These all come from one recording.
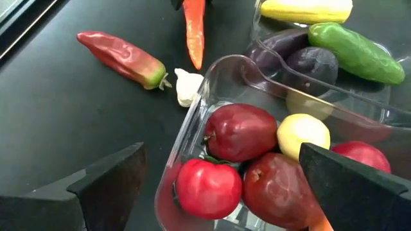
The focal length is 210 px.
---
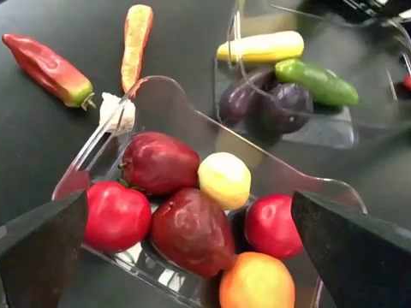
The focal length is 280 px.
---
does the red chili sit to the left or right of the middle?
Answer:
left
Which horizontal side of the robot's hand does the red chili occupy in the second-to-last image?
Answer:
left
